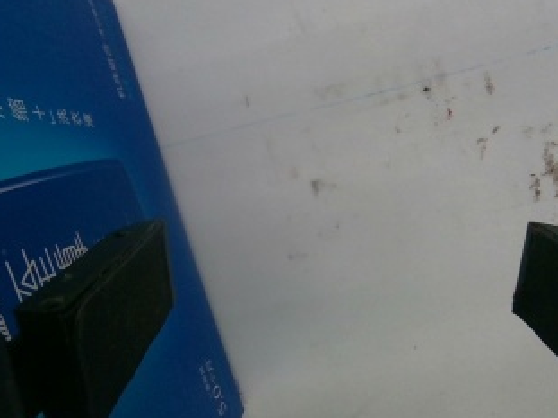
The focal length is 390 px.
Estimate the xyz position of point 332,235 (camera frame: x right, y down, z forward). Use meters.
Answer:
(0.030, 0.015, 0.217)

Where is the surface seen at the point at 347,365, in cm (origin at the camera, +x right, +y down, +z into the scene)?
(4.1, 9.3, 22.9)

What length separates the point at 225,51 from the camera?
20.8 centimetres

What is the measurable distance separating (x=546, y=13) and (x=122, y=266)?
0.740 feet

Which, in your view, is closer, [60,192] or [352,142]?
[60,192]

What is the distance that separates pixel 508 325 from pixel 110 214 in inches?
8.46

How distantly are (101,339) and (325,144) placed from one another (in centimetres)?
16.3

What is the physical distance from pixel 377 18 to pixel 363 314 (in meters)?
0.161

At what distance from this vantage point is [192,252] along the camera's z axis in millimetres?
228

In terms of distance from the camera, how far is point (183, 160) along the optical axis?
0.723 feet

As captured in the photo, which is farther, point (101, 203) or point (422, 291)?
point (422, 291)

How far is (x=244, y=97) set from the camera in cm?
21.1

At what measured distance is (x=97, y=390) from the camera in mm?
66

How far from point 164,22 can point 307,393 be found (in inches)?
8.92

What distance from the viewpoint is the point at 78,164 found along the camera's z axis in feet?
0.471

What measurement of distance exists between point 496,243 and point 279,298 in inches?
4.95

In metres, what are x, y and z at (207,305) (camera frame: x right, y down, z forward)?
(-0.041, 0.056, 0.228)

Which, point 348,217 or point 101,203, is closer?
point 101,203

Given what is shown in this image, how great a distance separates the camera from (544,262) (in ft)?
0.268

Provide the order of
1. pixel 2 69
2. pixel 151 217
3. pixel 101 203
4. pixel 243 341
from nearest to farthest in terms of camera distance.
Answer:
pixel 2 69, pixel 101 203, pixel 151 217, pixel 243 341

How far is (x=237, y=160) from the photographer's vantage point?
21.7 cm

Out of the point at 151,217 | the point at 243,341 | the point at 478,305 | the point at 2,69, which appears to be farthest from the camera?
the point at 243,341

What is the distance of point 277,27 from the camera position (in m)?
0.203
